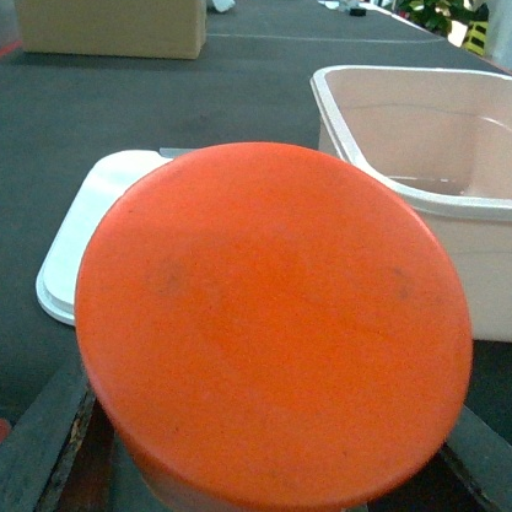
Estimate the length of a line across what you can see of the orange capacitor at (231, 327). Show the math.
Actual size ≈ 5.2 cm
Edge pixels: (76, 327), (470, 327)
Apparent size = 470 - 76 = 394 px
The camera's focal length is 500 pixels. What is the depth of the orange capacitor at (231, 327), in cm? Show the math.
Depth = focal length * actual size / apparent size = 500 * 5.2 / 394 = 6.6 cm
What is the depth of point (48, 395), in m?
0.074
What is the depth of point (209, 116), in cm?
88.8
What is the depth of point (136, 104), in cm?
93.0
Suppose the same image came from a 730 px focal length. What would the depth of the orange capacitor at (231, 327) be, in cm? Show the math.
Depth = focal length * actual size / apparent size = 730 * 5.2 / 394 = 9.6 cm
